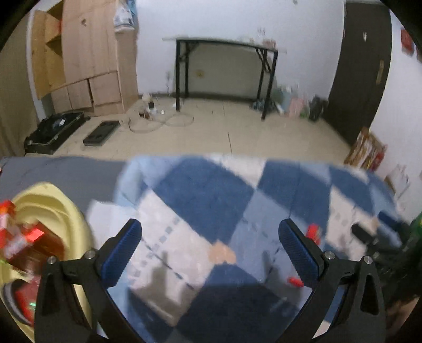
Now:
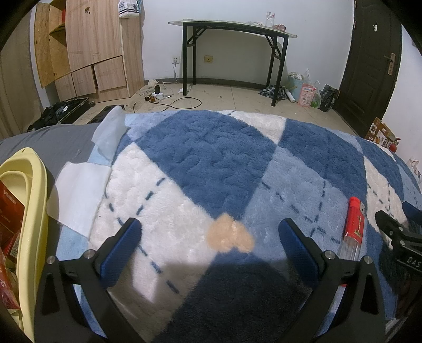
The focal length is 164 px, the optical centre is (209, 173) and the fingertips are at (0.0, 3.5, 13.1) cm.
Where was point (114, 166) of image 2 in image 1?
[139, 208]
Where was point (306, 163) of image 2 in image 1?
[276, 201]
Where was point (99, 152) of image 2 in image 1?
[124, 197]
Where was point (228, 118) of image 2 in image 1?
[220, 168]
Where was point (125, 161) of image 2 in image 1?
[147, 205]
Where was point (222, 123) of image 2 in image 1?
[216, 173]
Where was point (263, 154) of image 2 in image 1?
[244, 197]
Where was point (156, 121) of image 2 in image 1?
[166, 171]
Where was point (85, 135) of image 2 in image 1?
[100, 171]
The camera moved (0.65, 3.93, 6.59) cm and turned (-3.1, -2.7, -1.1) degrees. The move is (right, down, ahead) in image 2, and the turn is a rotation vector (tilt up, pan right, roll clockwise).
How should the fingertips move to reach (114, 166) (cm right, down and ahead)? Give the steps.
Match in image 1: (139, 208)
Lens distortion: too large to triangulate
Depth ≈ 13.7 cm
Right of the camera ≈ -9.0 cm
Down from the camera ≈ -0.7 cm
Offset = (right, down, depth) − fingertips = (-9.0, -0.7, 13.7) − (0.0, 3.5, 13.1) = (-9.0, -4.2, 0.6) cm
If I closed now, would that point be between the fingertips? no
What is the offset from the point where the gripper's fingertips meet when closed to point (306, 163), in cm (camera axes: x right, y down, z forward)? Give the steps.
Match in image 1: (276, 201)
Lens distortion: too large to triangulate
Depth ≈ 14.0 cm
Right of the camera ≈ 9.5 cm
Down from the camera ≈ -1.0 cm
Offset = (right, down, depth) − fingertips = (9.5, -1.0, 14.0) − (0.0, 3.5, 13.1) = (9.5, -4.5, 0.9) cm
If I closed now, would that point be between the fingertips? no
